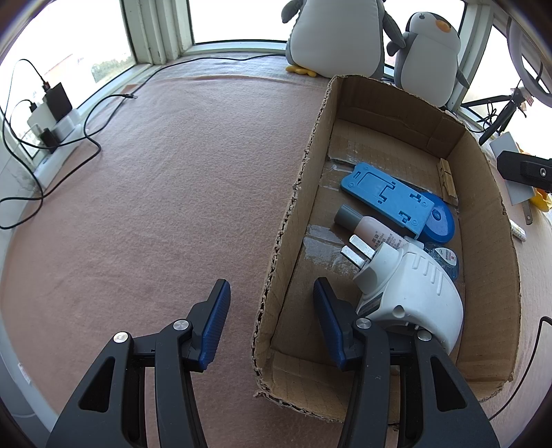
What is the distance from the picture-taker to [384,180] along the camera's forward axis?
0.514 feet

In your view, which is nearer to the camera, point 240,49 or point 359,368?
point 359,368

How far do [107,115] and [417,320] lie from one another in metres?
0.469

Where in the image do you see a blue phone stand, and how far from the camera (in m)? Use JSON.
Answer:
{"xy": [386, 196], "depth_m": 0.149}

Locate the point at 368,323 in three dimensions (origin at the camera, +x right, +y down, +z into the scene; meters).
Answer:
(0.039, 0.038, 0.074)

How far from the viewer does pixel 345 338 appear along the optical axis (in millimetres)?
71

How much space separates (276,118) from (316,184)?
0.119 metres

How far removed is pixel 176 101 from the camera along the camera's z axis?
248 mm

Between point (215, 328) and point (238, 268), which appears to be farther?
point (238, 268)

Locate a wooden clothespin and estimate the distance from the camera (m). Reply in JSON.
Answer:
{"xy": [447, 179], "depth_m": 0.161}

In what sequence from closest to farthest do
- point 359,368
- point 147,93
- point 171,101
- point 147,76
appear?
point 359,368
point 171,101
point 147,93
point 147,76

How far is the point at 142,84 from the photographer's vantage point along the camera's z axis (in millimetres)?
302

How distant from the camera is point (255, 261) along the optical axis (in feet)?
0.466

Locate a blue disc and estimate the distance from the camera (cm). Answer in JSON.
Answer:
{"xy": [440, 224], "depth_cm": 13.8}

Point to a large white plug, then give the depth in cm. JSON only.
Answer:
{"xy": [411, 289], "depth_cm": 7.4}

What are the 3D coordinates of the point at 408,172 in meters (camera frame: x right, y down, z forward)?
(0.139, -0.059, 0.179)

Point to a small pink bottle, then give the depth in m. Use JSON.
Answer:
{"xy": [366, 226], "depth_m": 0.133}

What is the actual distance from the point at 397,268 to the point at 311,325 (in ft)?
0.203

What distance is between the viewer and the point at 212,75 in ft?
0.946

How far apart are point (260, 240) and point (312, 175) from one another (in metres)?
0.057

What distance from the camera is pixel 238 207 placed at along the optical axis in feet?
0.531

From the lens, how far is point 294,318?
0.394ft
